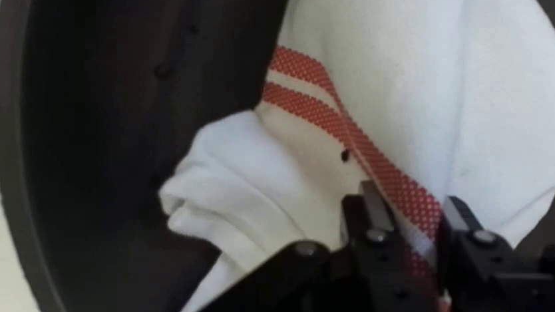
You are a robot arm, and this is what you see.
Of the surface at x=191, y=311 and the surface at x=419, y=52, the one sitting further away is the surface at x=191, y=311.
Of the surface at x=282, y=173 and the surface at x=436, y=53, the one sitting further away is the surface at x=282, y=173.
Measured from the camera, the surface at x=160, y=76 is 7.3in away.
Going straight from the black pan at pixel x=89, y=141 to the surface at x=160, y=76 covers 1.4in.
The distance from the surface at x=282, y=173 to the surface at x=191, y=311 is 2.6in.
